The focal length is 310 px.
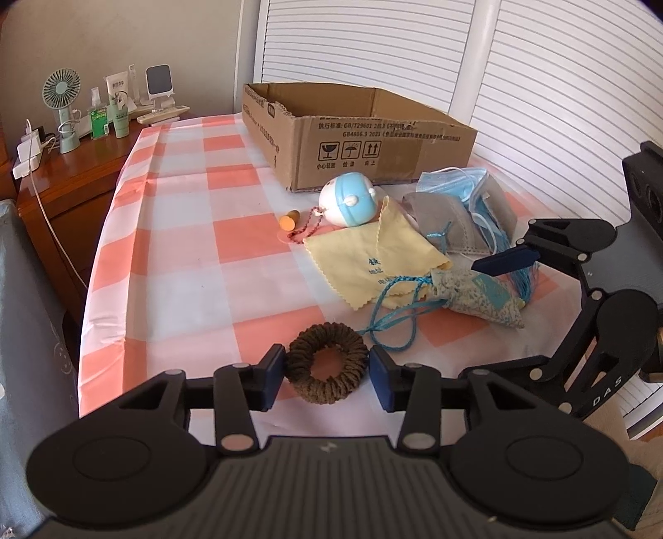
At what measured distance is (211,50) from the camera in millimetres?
769

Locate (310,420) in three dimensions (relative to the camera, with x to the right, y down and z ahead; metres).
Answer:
(-0.009, 0.069, 0.140)

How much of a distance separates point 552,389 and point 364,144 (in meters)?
0.262

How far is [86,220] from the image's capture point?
464 mm

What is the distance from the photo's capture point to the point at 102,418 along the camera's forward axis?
0.184 feet

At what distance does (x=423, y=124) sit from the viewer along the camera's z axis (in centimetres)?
29.3

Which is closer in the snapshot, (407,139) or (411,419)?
(411,419)

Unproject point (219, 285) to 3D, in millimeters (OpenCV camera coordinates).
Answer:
(-74, 4, 201)

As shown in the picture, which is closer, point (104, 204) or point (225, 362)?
point (225, 362)

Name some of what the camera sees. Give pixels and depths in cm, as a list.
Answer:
- springy brown scrunchie (327,367): 15.6 cm

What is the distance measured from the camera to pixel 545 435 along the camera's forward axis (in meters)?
0.052

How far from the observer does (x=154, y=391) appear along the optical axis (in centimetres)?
8.1

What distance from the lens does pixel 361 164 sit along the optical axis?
300mm

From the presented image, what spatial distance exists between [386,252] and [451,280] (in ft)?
0.214

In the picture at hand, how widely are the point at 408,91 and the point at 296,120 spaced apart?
52.8 cm

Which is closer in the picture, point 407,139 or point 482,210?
point 482,210

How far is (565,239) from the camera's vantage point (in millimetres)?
182

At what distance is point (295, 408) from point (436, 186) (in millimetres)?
262
